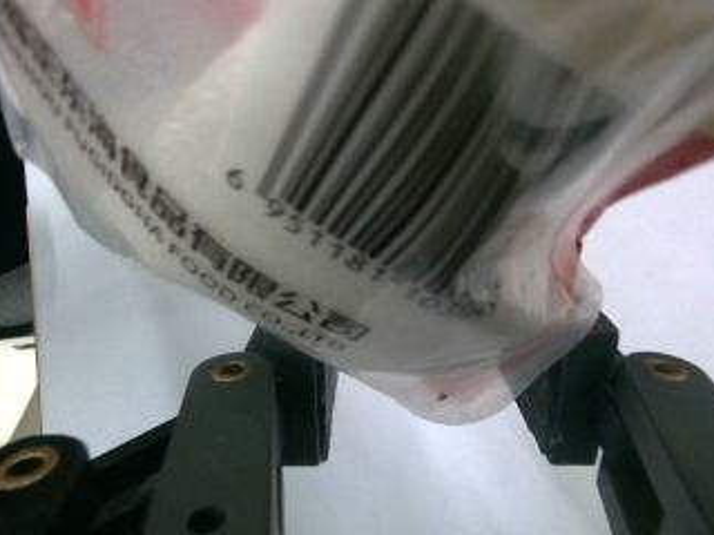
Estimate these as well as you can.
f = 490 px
Comparing the spot at pixel <235, 424> and the spot at pixel <465, 491>, the smaller distance from the camera belongs to the spot at pixel <235, 424>.
The estimated depth of the spot at pixel <375, 154> from the camera is 4.6 cm.
Relative to the camera, the spot at pixel <7, 277> is deeper than the spot at pixel <326, 409> by 130.7 cm.
The direct distance between the pouch at <355, 168> and the spot at pixel <137, 273> works out to 24.2 cm.
Between the spot at pixel <137, 273> and the pouch at <355, 168>, the one that comes first in depth is the pouch at <355, 168>.
The real-world distance between the spot at pixel <7, 277> and the spot at pixel <375, 154> is approximately 165.6 cm.
The spot at pixel <512, 469> is at a depth of 15.5 cm.
